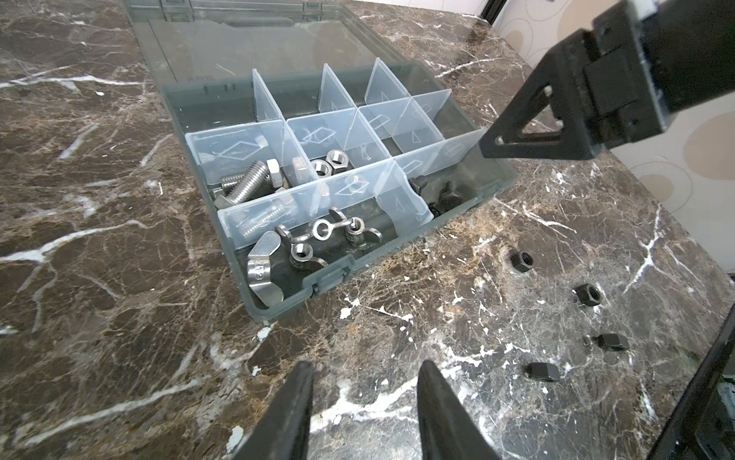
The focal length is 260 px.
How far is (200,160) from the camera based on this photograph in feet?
0.657

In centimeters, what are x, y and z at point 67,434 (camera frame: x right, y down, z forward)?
(-16.3, 10.6, 14.1)

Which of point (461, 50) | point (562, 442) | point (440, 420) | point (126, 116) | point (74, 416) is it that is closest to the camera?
point (440, 420)

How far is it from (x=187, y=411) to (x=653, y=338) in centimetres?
47.4

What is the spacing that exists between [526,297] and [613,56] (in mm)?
214

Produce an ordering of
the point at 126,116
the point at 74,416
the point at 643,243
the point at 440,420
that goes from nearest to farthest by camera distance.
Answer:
1. the point at 440,420
2. the point at 74,416
3. the point at 126,116
4. the point at 643,243

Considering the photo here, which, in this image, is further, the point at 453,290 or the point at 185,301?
the point at 453,290

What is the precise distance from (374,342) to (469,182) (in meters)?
0.226

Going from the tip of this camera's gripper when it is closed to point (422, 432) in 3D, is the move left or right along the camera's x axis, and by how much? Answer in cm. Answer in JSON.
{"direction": "right", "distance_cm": 2.0}

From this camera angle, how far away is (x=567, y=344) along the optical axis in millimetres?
264

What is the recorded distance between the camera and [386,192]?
9.95 inches

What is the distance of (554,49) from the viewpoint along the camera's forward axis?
15.3cm

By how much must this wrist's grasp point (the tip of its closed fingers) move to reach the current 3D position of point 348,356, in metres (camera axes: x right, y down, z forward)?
(-0.012, 0.042, 0.105)

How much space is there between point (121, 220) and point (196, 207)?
0.165 feet

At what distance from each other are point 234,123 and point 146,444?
0.245 meters

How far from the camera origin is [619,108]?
13.8 cm

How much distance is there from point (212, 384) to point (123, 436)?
0.047 meters

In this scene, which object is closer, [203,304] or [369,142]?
[203,304]

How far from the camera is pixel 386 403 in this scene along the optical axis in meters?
0.192

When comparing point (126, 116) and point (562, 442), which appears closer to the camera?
point (562, 442)

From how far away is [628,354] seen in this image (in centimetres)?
28.1

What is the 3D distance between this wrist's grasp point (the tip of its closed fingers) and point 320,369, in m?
0.111

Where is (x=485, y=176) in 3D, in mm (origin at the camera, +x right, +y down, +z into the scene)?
(150, -61, 319)

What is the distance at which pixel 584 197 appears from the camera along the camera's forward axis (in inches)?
15.66

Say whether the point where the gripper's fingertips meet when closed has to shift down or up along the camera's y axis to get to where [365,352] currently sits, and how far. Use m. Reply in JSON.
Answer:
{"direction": "down", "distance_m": 0.042}

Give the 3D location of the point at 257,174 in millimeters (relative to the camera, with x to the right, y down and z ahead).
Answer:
(-88, -42, 214)

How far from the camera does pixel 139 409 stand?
154 millimetres
